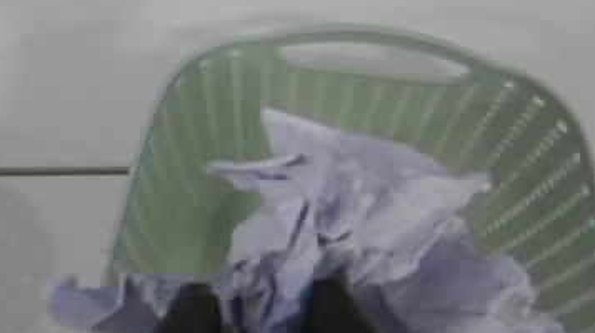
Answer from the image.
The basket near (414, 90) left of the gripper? Nope
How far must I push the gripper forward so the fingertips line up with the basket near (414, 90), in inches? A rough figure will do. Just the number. 7
